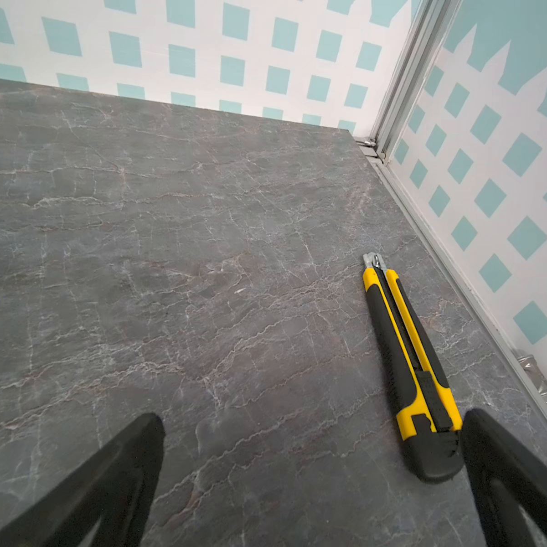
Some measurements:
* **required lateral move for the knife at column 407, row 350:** right
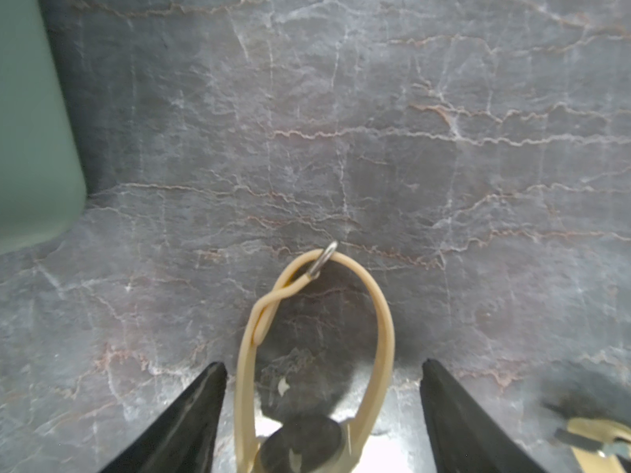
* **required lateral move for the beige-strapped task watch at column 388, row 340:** right
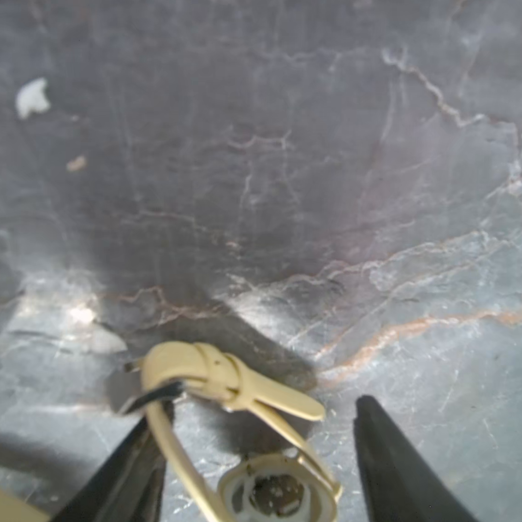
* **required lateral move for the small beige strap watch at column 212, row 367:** left
